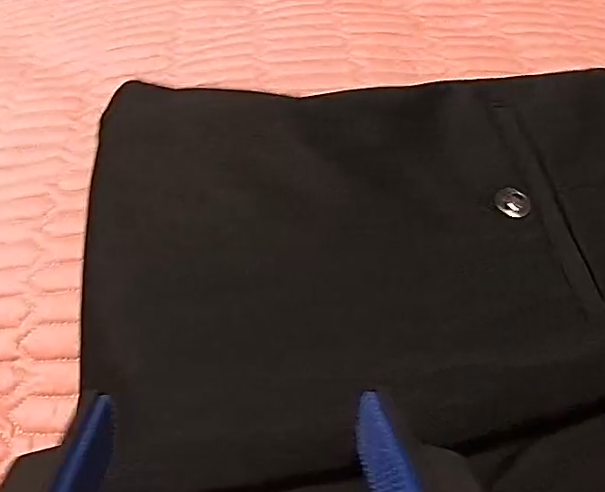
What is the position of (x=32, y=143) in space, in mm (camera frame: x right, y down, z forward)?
(-171, -68, 326)

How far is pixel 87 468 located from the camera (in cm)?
8.8

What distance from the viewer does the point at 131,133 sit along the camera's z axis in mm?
293

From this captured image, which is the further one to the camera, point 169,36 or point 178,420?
point 169,36

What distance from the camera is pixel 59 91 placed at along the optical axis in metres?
0.36

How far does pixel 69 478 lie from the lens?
8.0 centimetres

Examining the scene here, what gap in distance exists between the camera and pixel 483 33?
1.265 feet

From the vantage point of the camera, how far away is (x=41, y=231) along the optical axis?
27.5cm

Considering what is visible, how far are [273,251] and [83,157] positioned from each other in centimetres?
14.7

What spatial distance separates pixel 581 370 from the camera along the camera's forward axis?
0.571 feet

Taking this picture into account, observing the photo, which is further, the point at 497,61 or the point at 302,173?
the point at 497,61

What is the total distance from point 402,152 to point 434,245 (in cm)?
5.8

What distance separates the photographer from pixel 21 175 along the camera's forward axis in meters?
0.31

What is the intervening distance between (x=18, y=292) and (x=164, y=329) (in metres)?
0.09

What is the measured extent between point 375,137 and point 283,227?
0.242ft

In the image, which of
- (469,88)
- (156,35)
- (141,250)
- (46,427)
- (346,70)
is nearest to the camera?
(46,427)

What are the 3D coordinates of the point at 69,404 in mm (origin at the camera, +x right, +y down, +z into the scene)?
(-97, 67, 213)

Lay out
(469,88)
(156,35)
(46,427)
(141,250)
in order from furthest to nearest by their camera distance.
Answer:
(156,35)
(469,88)
(141,250)
(46,427)

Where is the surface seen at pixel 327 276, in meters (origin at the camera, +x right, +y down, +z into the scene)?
(0.010, 0.013, 0.234)

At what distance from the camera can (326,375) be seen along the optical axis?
0.20 meters

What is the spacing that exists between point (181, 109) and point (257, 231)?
99 millimetres

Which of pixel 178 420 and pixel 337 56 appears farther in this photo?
pixel 337 56

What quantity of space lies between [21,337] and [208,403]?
0.10 m
